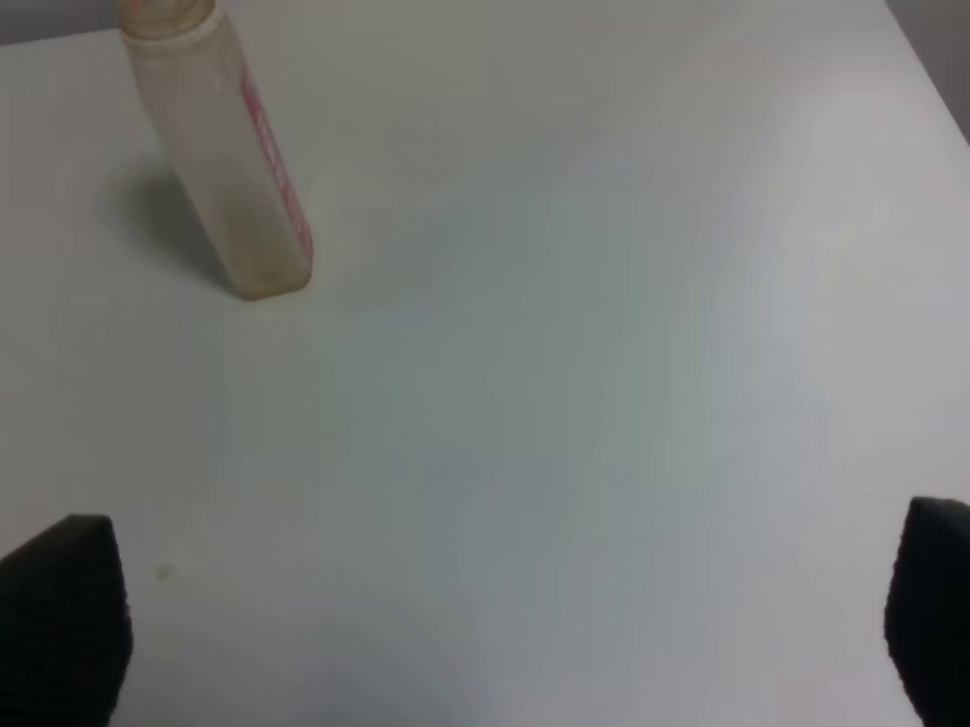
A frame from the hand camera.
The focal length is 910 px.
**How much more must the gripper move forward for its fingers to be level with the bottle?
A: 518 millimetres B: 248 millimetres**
B

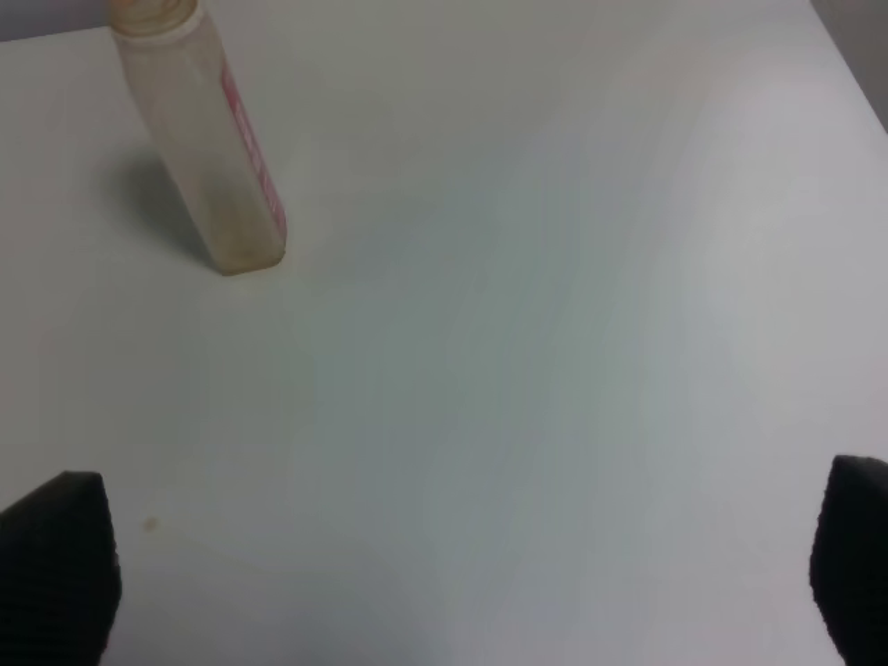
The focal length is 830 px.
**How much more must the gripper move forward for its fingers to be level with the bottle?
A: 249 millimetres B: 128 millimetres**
A

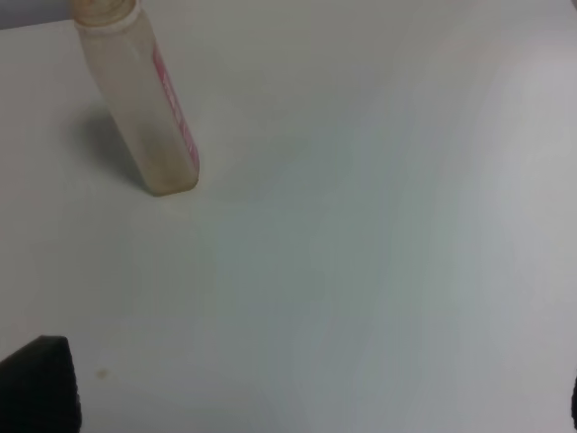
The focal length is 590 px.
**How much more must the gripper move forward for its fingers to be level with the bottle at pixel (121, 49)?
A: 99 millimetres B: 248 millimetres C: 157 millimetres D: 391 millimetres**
B

